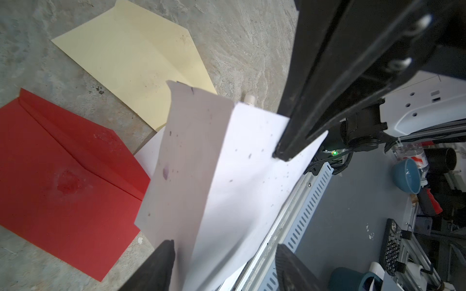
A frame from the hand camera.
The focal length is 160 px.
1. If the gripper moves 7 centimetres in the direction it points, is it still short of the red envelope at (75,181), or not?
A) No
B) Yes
B
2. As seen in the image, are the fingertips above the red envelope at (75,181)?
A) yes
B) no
B
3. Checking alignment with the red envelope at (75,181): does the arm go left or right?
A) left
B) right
A
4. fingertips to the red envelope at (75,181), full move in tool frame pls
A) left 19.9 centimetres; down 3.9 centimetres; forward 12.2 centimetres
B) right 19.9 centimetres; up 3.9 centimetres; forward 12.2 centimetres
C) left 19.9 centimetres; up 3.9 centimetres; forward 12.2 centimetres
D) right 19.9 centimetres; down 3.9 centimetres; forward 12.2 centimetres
A
